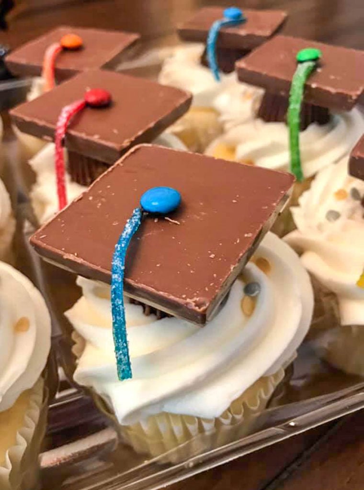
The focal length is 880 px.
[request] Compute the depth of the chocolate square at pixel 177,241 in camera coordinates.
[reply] about 217 mm
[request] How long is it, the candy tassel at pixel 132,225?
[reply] about 49 mm
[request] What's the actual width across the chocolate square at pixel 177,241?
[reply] about 43 mm
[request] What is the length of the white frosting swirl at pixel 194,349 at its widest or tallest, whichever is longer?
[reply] about 67 mm
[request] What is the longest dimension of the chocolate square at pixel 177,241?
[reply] about 62 mm
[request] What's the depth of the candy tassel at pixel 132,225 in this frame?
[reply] about 216 mm
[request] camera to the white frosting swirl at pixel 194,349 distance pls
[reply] about 239 mm
